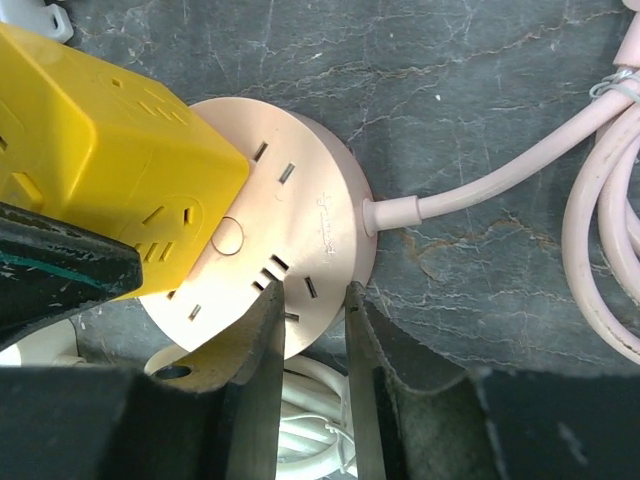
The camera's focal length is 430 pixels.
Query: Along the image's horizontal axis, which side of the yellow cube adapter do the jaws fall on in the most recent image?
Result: right
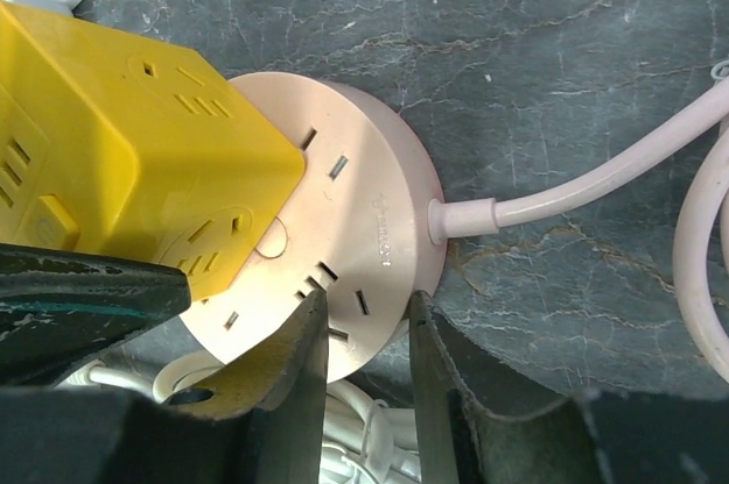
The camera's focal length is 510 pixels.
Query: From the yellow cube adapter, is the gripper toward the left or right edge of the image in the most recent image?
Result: right
